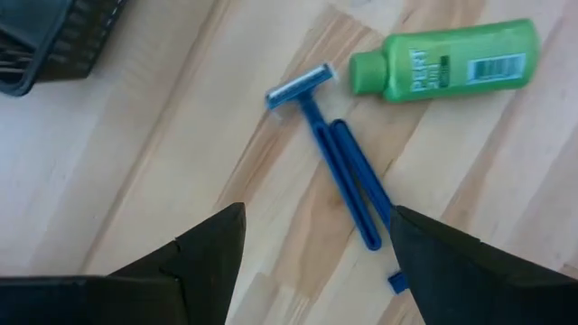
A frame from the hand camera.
How far from the camera would you say the point at (169, 37) is?
Answer:
171 mm
camera to the point at (83, 108) distance pls
Answer:
174 mm
how far is the point at (169, 37) from the point at (251, 52) in real life
Answer:
49 mm
Camera distance of the point at (525, 20)?
Answer:
156 mm
Are the camera and the point at (228, 72) separated by more than 100 mm? (Y/N)
Answer:
Y
Quick check: how far is the point at (153, 187) from the point at (525, 20)?
Answer:
232 mm
